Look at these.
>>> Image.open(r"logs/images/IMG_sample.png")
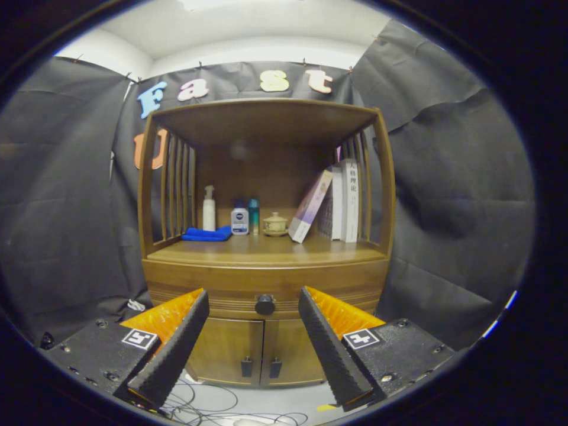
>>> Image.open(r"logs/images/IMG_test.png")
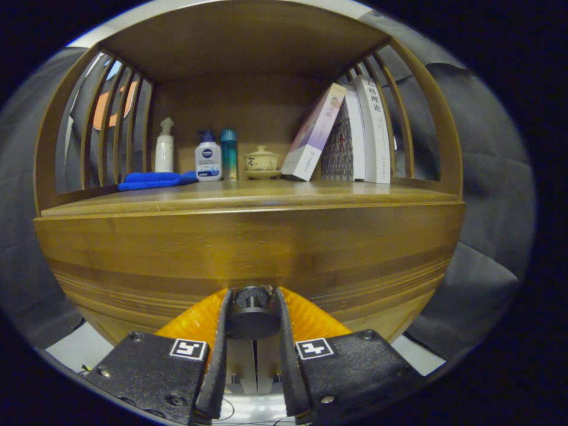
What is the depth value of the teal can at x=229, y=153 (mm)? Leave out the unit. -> 439
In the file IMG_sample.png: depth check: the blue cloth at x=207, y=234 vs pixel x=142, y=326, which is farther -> blue cloth at x=207, y=234
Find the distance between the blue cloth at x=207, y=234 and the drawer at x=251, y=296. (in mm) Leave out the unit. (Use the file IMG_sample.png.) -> 303
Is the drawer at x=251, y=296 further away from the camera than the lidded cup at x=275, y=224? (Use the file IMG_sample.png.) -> no
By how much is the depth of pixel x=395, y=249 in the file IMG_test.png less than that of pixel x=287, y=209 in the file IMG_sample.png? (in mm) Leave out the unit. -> 570
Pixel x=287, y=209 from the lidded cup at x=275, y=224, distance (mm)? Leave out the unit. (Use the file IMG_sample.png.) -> 106
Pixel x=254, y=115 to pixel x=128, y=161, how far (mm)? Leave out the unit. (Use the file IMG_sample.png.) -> 920
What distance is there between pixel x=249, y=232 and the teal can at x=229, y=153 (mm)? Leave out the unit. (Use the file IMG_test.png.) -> 384
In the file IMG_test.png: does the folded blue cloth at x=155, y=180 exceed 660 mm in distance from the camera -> no
